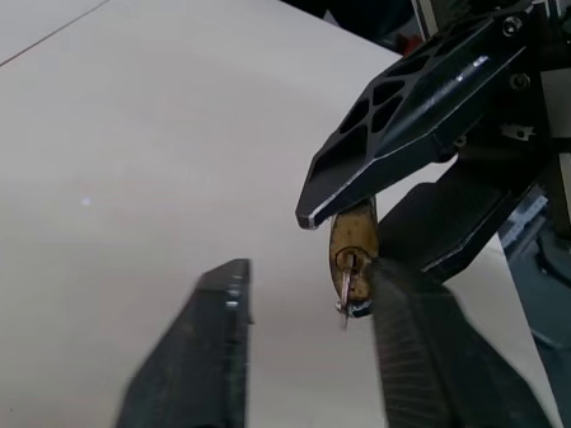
Estimate how far the surface at (125, 187) lies from the surface at (485, 66) in the physical scene. Give it in centimeters. Tell me briefly.
That's roughly 19.0 centimetres.
What's the distance between the surface at (328, 188) and the surface at (462, 207)? Give it in centimeters. Tell me briefly.
Best guess: 5.2 centimetres.
How far does the camera sit from the surface at (485, 66)? Give it in centimeters. Tell me briefly.
12.8 centimetres, roughly.
Distance of the surface at (328, 188) from the lens? Give it in centimeters. Tell me briefly.
Close to 10.8 centimetres.
Estimate the distance between the camera and the surface at (125, 187). Give it in centimeters. Tell me briefly.
Depth: 26.1 centimetres.
How far is the surface at (462, 207) from me, looking through this camera? Give it in centimeters. Tell me briefly.
14.1 centimetres from the camera.
How far away does the surface at (480, 198) sit from the point where this was shot? Give it in centimeters. Tell me briefly.
Somewhere near 14.2 centimetres.
